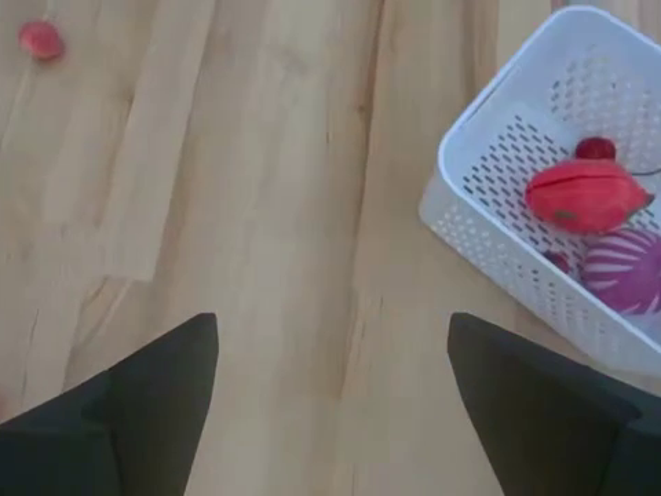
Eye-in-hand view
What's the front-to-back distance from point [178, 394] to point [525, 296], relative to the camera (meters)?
0.213 m
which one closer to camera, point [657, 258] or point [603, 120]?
point [657, 258]
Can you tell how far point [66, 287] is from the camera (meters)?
0.297 m
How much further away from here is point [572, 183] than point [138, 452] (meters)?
0.227 m
